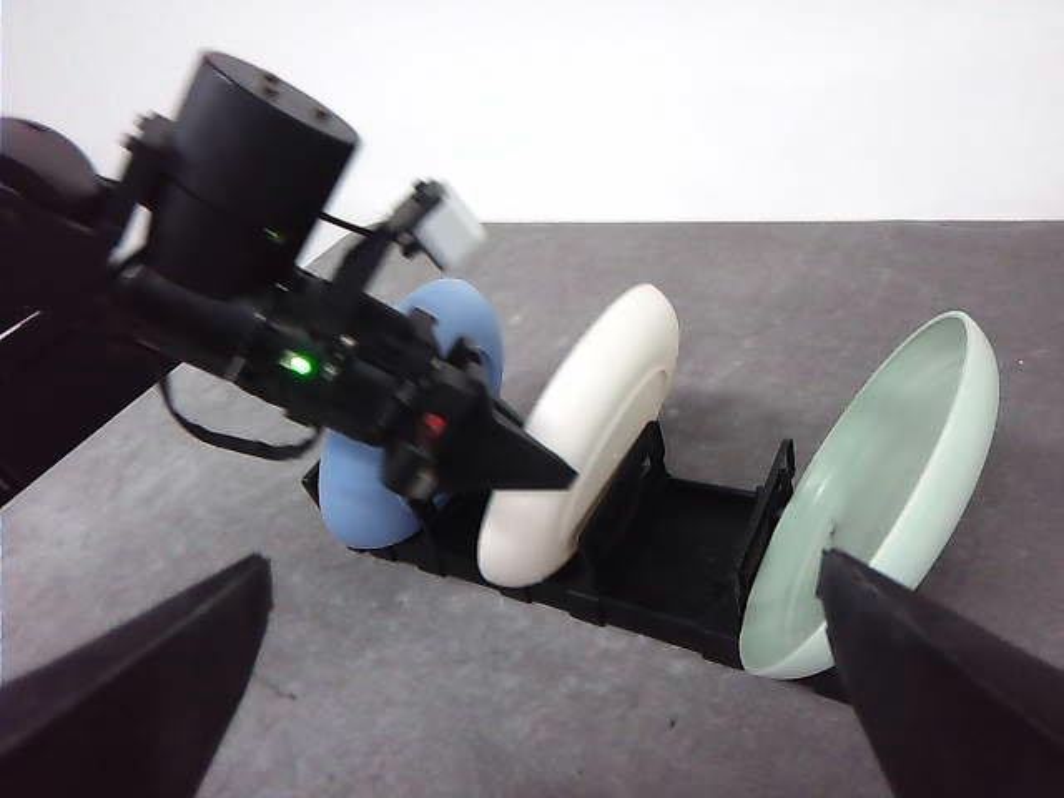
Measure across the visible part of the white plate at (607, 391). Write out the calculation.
Real size ≈ 18.3 cm
Edge pixels: (492, 580), (664, 298)
Size in the image = sqrt((664 - 492)^2 + (580 - 298)^2) = 330 px
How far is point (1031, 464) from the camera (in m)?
0.47
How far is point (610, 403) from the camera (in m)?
0.38
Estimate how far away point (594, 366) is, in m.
0.38
